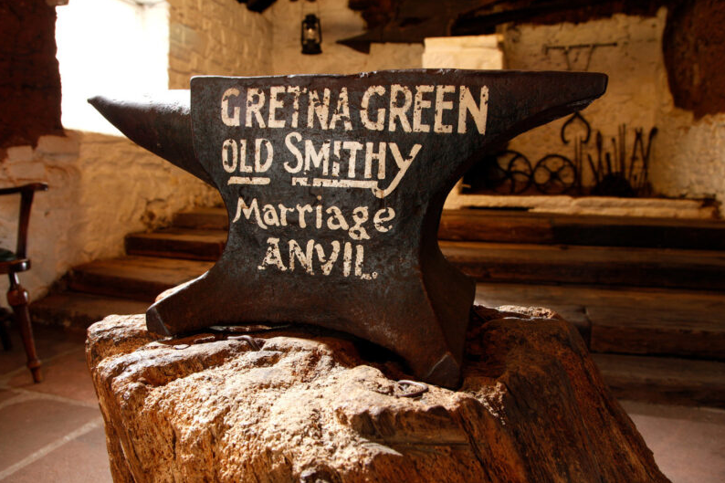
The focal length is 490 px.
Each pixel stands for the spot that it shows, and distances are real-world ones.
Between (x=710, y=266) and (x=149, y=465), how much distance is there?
289 cm

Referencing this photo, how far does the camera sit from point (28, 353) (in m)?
2.11

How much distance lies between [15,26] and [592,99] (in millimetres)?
2950

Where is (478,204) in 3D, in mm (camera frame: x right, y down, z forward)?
(972, -313, 4099)

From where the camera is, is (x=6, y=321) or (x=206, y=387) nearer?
(x=206, y=387)

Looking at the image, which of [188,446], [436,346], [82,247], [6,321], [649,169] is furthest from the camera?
[649,169]

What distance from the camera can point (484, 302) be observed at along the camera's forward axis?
2.39 m

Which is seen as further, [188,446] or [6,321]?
[6,321]

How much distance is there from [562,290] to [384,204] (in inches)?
78.5

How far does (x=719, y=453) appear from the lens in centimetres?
167

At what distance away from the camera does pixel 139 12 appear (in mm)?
3660

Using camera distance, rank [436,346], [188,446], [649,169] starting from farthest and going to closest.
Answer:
1. [649,169]
2. [436,346]
3. [188,446]

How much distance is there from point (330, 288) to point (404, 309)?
6.7 inches

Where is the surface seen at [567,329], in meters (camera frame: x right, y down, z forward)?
(0.48, 0.21, 1.15)

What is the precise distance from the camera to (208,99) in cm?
102

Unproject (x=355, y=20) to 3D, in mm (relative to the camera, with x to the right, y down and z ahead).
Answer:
(-72, -2324, 5156)

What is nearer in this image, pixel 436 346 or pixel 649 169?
pixel 436 346

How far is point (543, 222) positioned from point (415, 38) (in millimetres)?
2579

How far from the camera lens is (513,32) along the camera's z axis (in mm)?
5284

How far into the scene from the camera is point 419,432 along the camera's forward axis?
27.8 inches

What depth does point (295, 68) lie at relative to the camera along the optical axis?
17.7ft

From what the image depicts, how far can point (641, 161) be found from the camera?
509 centimetres

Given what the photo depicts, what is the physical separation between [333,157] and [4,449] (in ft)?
5.16
